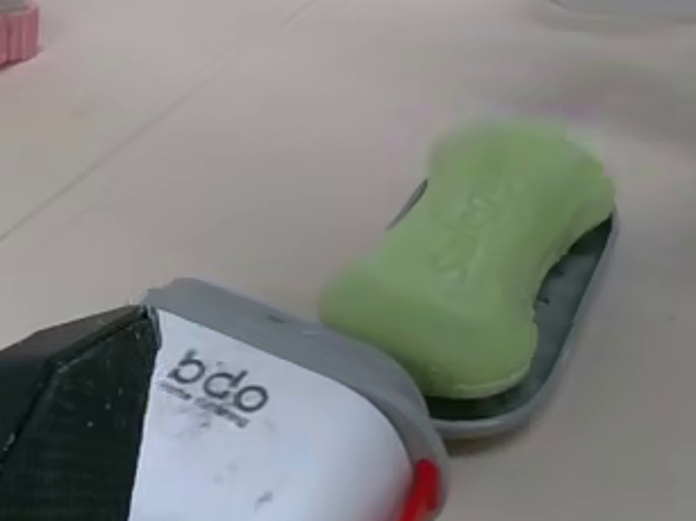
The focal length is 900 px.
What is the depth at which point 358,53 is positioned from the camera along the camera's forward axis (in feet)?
1.077

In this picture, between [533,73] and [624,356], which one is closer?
[624,356]

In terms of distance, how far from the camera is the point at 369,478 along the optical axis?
0.156 meters

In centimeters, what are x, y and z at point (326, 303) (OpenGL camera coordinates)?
(-0.5, -1.0, -19.8)

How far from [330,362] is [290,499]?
0.095 ft

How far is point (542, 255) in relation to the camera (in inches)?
8.18

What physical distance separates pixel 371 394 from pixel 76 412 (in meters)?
0.091

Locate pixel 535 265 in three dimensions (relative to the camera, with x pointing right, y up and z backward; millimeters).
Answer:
(43, -1, -204)

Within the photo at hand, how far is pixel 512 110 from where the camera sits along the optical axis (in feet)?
0.970

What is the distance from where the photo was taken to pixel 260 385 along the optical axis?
163 millimetres

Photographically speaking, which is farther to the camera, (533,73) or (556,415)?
(533,73)

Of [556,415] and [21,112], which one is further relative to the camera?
[21,112]

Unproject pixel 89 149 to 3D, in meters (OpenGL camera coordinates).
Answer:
(-0.081, 0.035, -0.288)

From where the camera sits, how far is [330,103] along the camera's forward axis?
30.4 cm

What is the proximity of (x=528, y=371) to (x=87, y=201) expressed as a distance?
0.141 metres

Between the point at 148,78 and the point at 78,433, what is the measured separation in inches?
10.39

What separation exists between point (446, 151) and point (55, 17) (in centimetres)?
20.8

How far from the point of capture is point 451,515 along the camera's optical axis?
18.1cm

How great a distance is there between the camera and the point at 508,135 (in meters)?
0.227

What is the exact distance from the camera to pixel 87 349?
0.081 meters

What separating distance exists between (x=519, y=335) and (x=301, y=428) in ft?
0.189
